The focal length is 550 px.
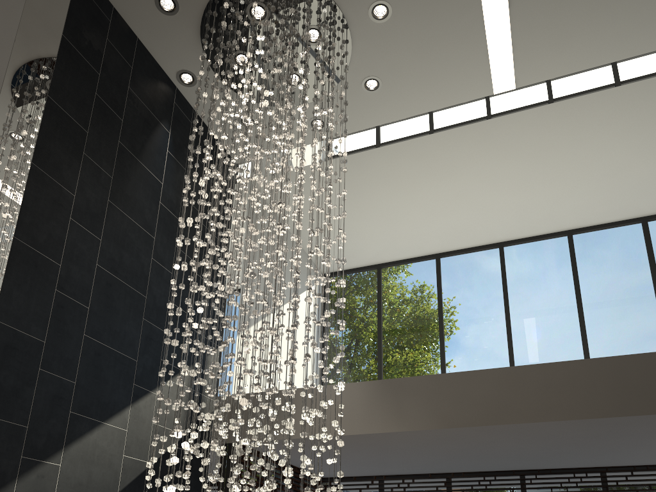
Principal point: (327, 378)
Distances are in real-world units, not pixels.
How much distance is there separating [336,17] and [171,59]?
1.54 metres

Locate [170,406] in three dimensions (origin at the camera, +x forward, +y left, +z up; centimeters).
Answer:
(467, 133, -23)

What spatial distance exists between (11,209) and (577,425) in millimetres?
4371

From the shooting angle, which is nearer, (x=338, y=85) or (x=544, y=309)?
(x=338, y=85)

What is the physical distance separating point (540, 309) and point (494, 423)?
3.14 m

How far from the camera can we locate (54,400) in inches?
140

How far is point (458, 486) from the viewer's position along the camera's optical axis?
6727 mm

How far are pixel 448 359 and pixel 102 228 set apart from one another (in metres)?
4.70

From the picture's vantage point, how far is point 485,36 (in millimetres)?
4675

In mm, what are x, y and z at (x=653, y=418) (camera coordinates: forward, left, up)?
(4268, -2517, -309)

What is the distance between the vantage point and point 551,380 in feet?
14.8

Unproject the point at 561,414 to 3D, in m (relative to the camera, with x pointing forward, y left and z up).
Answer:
(4.41, -1.86, -0.29)

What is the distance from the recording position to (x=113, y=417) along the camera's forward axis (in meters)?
4.04

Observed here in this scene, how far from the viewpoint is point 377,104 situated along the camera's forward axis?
5380mm

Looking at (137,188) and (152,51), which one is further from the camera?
(152,51)

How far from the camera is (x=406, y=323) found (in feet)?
25.4

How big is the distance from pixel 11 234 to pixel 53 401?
1.06 m

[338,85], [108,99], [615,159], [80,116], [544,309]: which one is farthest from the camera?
[544,309]

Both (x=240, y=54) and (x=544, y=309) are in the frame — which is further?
(x=544, y=309)

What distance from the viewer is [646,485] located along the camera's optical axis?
19.7 ft

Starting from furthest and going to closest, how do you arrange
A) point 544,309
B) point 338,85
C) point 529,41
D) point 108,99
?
point 544,309
point 338,85
point 529,41
point 108,99

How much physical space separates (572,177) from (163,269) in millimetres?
4684

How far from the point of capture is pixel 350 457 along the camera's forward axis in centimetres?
601
